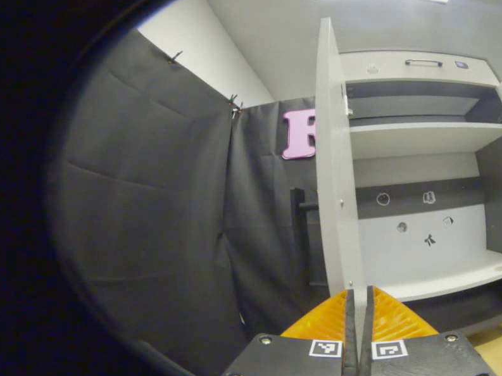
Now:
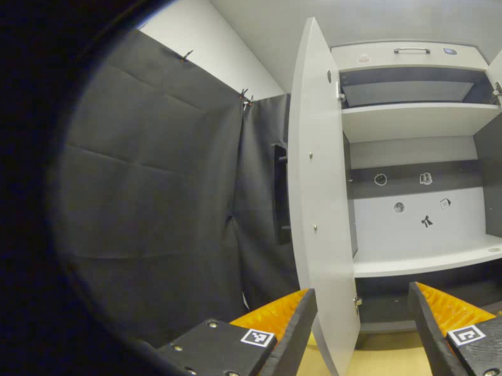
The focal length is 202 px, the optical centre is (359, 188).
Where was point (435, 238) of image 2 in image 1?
[439, 258]
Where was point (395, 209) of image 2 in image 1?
[398, 229]
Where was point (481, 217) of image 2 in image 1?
[482, 233]
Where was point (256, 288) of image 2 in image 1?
[254, 310]
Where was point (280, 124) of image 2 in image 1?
[272, 135]
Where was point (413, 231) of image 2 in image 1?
[417, 251]
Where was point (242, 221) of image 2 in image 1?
[234, 239]
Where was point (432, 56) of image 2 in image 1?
[443, 69]
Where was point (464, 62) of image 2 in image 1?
[475, 77]
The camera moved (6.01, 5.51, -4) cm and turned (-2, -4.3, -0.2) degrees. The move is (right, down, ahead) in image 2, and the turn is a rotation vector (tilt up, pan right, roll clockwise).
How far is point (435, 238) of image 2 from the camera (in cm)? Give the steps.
Same point in image 1: (439, 258)
Lens distortion: too large to triangulate
Depth by eye ≈ 70.9 cm
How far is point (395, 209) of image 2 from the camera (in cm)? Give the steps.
Same point in image 1: (398, 229)
Lens distortion: too large to triangulate
Depth by eye ≈ 73.1 cm
